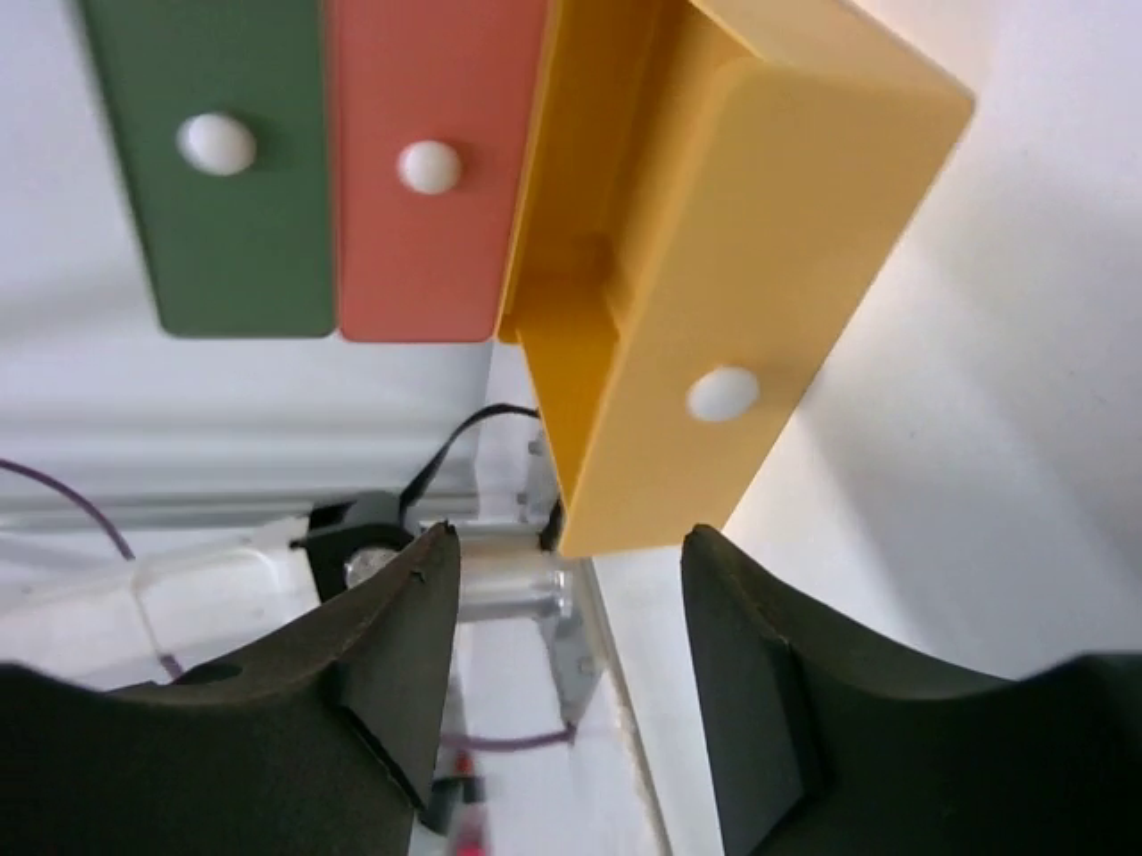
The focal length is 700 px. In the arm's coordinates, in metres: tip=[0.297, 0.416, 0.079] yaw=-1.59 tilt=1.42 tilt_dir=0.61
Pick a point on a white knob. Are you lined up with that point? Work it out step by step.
White knob: at (216, 143)
Spot straight below the gripper: (941, 527)
Offset right in the picture: about -0.111 m
Offset up in the picture: about 0.130 m
Picture right, in the arm's axes = (cos(yaw), sin(yaw)) = (cos(-1.59), sin(-1.59)) = (-0.019, -1.000)
Picture up, in the arm's axes = (-sin(yaw), cos(yaw)) = (1.000, -0.019)
Move = offset right * picture right + offset up * picture up = -0.111 * (-0.019, -1.000) + 0.130 * (1.000, -0.019) = (0.132, 0.109) m
Target = tip + move = (0.297, 0.416) + (0.132, 0.109) = (0.429, 0.525) m
Distance to move = sqrt(0.132^2 + 0.109^2) = 0.171 m
Lined up (within 0.02 m)? 0.171 >= 0.02, so no
